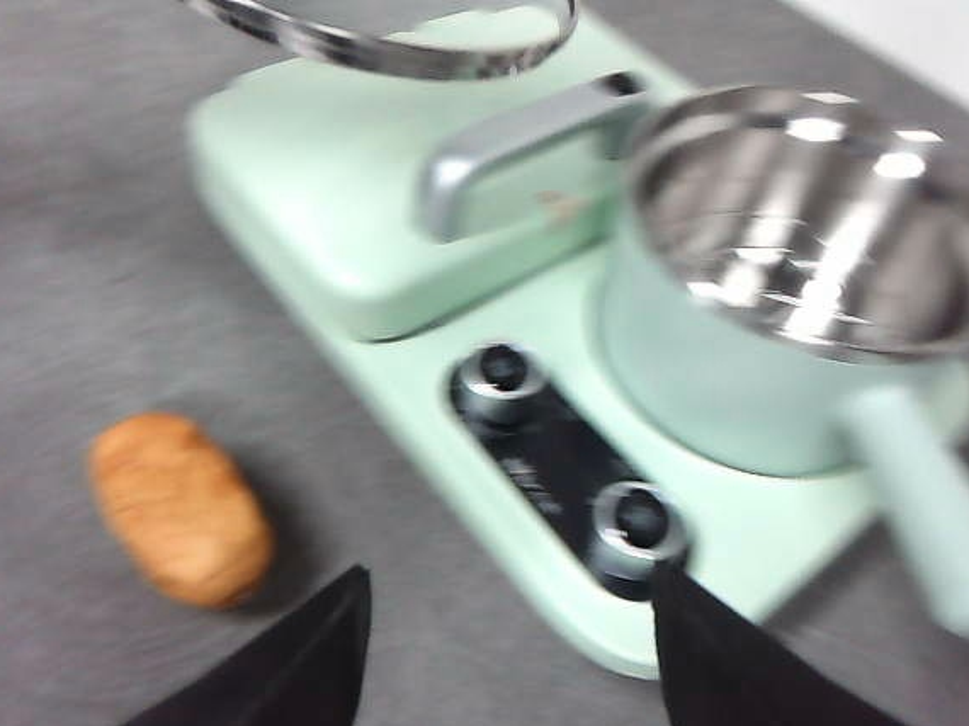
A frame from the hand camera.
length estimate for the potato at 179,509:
3.8 inches
